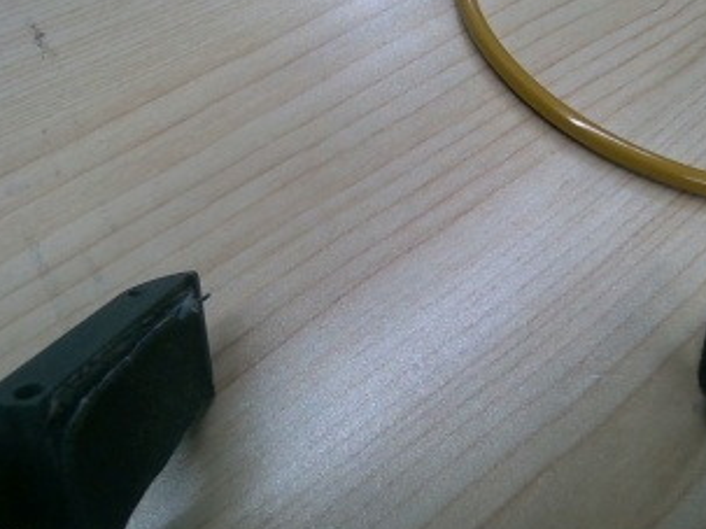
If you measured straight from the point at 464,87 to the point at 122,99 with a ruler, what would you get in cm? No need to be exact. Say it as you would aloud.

Nine centimetres.

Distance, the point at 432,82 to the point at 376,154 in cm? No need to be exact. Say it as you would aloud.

Three centimetres.

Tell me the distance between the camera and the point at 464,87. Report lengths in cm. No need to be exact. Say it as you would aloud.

Thirteen centimetres.

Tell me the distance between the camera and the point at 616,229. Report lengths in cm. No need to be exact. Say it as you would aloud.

Eleven centimetres.

